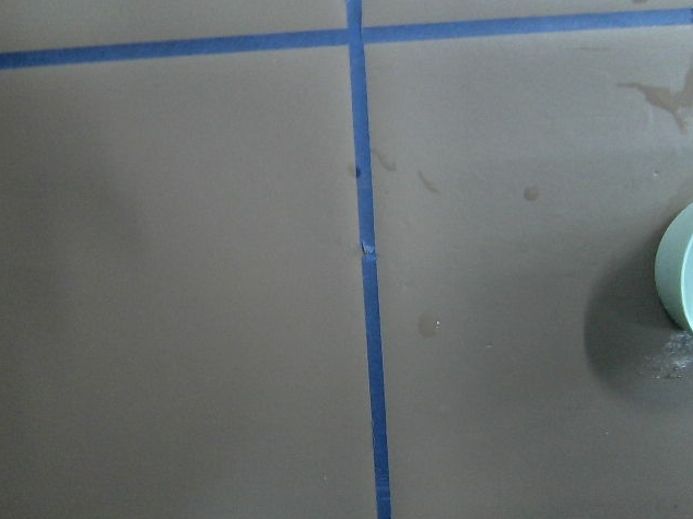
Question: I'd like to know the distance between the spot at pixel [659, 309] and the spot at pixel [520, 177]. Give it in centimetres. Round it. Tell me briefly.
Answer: Straight-line distance, the spot at pixel [659, 309] to the spot at pixel [520, 177]: 13 centimeters.

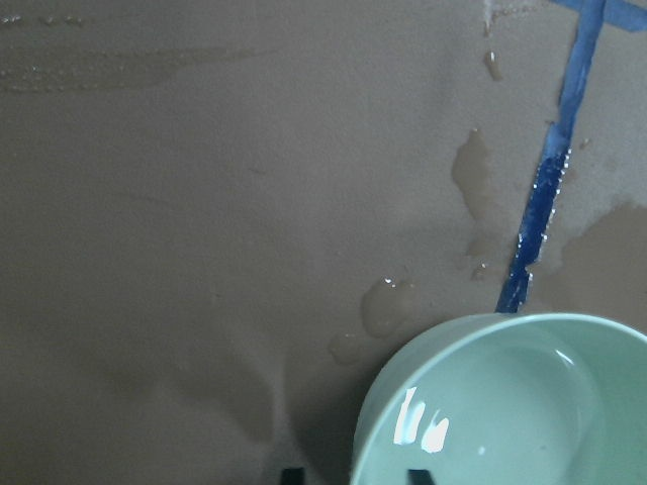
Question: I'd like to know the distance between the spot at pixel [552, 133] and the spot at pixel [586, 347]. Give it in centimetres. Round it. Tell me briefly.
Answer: Straight-line distance, the spot at pixel [552, 133] to the spot at pixel [586, 347]: 8 centimeters.

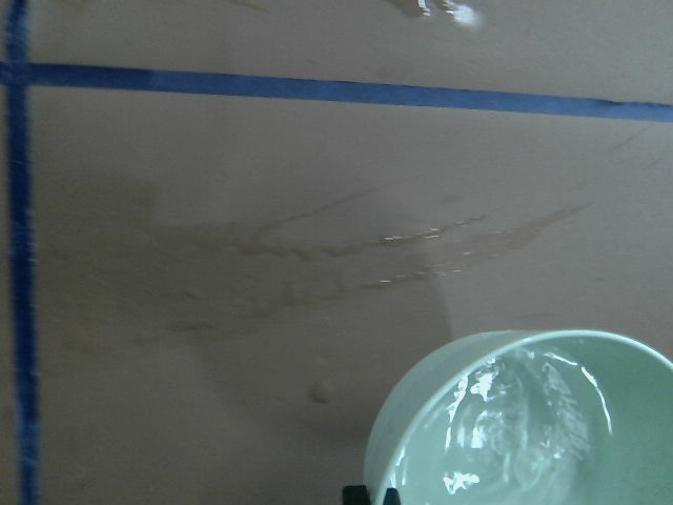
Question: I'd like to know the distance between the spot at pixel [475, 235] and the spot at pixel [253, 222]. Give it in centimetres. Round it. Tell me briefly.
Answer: Straight-line distance, the spot at pixel [475, 235] to the spot at pixel [253, 222]: 11 centimeters.

